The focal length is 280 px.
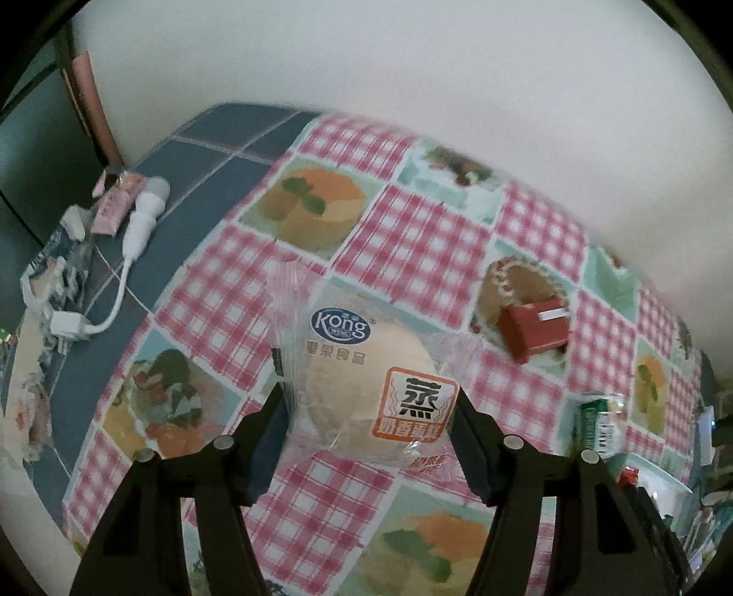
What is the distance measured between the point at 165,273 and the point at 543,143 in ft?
1.503

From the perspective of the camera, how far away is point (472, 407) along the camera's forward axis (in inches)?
3.54

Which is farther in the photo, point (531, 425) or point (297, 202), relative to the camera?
point (297, 202)

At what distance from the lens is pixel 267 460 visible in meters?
0.073

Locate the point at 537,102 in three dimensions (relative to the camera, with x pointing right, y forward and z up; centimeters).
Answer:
(20.4, 21.4, 25.2)

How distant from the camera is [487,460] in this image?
66mm

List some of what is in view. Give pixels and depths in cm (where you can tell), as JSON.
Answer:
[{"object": "box", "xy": [534, 333], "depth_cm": 20.5}, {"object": "packet", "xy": [600, 427]}, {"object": "pink sachet", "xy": [112, 206]}, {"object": "clear-wrapped steamed bun cake", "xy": [367, 390]}]

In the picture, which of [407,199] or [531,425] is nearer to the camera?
[531,425]

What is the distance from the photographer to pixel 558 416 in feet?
0.661

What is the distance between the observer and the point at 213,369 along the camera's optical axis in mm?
198

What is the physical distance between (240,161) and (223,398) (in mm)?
293

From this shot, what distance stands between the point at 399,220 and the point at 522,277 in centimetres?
13.9

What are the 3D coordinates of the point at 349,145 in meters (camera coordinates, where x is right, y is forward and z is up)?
(-0.019, 0.292, 0.201)

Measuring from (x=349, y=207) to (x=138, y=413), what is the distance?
0.282 metres

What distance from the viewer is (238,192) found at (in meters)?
0.278

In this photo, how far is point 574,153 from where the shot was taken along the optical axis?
23.5 centimetres

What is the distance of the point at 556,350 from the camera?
0.227 m
